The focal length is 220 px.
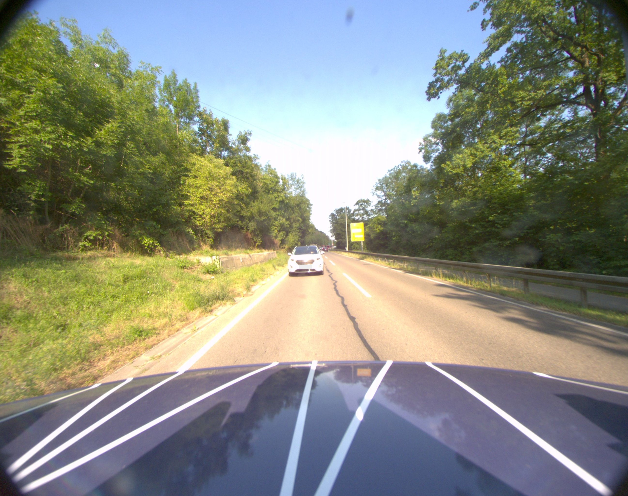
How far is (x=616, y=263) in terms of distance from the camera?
676cm

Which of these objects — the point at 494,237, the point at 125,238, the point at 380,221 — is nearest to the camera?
the point at 125,238

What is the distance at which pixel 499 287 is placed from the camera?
7.88 metres

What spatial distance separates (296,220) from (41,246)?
38411 millimetres

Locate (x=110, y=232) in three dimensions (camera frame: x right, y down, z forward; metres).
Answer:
(-8.51, -0.63, 9.29)

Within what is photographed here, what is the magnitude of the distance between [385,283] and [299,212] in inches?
1438

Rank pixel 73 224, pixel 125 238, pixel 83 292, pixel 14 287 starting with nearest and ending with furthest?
pixel 14 287 < pixel 83 292 < pixel 73 224 < pixel 125 238

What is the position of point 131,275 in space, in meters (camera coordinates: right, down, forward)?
(-5.40, 0.83, 6.57)

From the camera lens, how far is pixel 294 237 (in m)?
40.2

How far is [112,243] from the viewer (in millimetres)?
8243

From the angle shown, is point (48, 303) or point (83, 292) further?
point (83, 292)

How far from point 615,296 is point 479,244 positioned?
10.5m

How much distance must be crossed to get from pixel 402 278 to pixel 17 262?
12.9 meters

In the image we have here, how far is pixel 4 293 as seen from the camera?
162 inches

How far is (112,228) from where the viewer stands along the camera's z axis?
9.36 meters

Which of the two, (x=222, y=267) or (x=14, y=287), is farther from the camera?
(x=222, y=267)

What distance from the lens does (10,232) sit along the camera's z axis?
5809 millimetres

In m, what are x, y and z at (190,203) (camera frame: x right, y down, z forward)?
(-7.78, -2.79, 13.98)

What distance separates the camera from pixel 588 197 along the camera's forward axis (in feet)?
28.2

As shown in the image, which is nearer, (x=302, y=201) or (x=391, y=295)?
(x=391, y=295)

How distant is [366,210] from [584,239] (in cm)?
5897

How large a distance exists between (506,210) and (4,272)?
673 inches

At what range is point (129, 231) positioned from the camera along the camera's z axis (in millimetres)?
9409
